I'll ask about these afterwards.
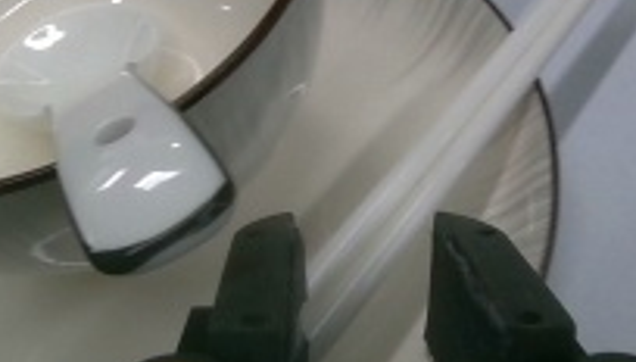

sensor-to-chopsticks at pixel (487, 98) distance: 147 millimetres
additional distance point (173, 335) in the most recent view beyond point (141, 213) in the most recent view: 79 millimetres
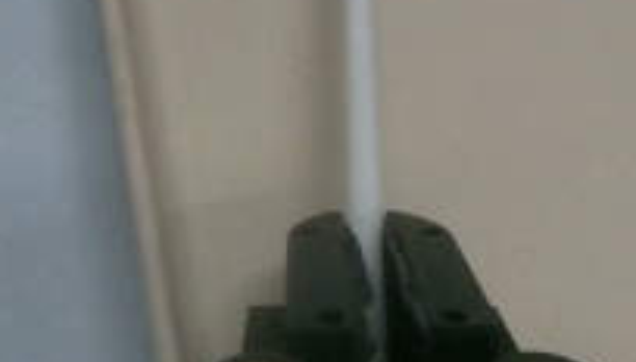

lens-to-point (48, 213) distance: 109 millimetres
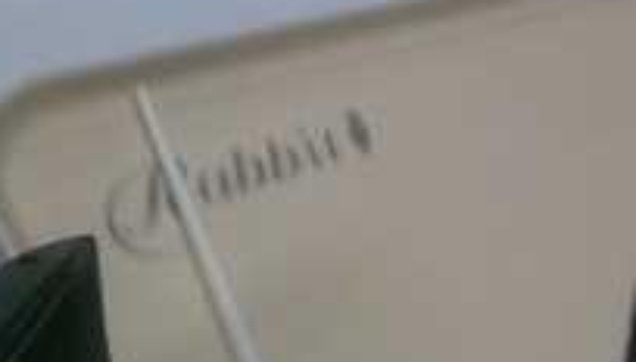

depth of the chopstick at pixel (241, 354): 175 millimetres
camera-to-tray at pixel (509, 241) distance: 230 millimetres
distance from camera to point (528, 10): 329 millimetres
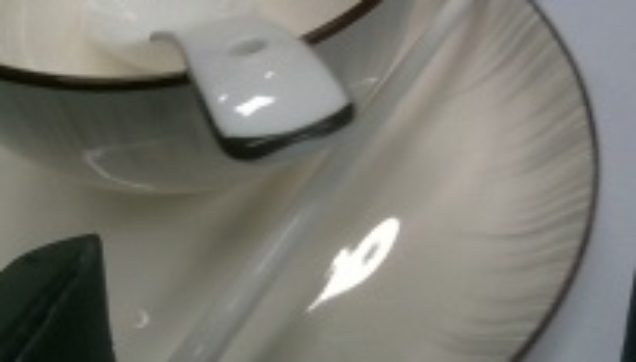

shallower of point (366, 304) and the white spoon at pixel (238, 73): the white spoon at pixel (238, 73)
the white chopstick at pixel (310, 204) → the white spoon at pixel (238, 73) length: 75 millimetres
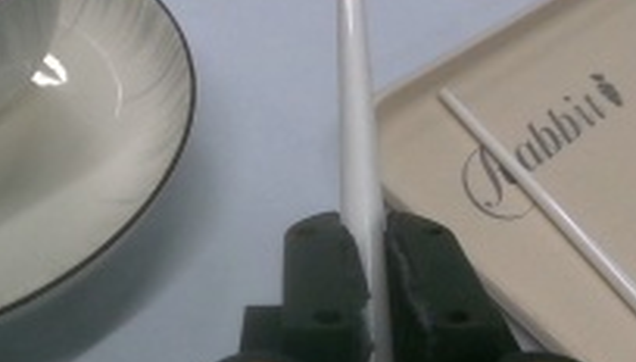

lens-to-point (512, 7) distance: 327 millimetres
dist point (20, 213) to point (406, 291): 168 millimetres
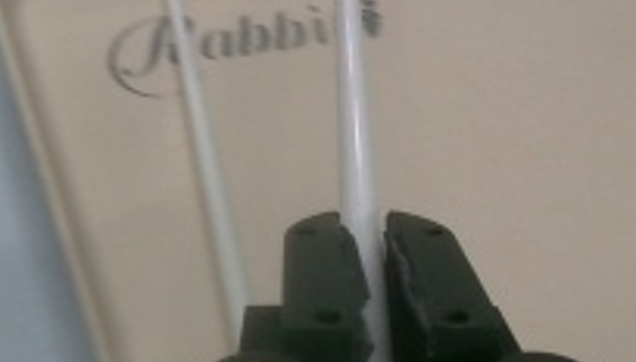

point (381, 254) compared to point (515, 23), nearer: point (381, 254)
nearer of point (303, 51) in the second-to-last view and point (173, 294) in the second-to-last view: point (173, 294) in the second-to-last view
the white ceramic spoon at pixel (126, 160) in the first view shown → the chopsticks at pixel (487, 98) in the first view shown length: 90 millimetres
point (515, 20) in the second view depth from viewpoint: 152 millimetres
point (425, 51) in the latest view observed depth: 249 millimetres
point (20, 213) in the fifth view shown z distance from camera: 216 millimetres
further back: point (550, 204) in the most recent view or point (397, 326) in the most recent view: point (550, 204) in the most recent view
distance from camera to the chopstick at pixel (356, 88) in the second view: 133 millimetres
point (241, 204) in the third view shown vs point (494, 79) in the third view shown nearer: point (241, 204) in the third view shown
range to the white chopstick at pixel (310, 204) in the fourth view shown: 163 millimetres
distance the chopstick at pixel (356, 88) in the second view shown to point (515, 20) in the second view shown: 44 millimetres
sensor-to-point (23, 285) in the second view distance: 104 millimetres
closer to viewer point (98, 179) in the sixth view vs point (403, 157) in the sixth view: point (98, 179) in the sixth view
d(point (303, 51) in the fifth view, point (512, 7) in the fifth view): 108 millimetres
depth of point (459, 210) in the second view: 131 millimetres
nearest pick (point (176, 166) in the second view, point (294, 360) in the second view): point (294, 360) in the second view
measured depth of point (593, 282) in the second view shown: 135 millimetres
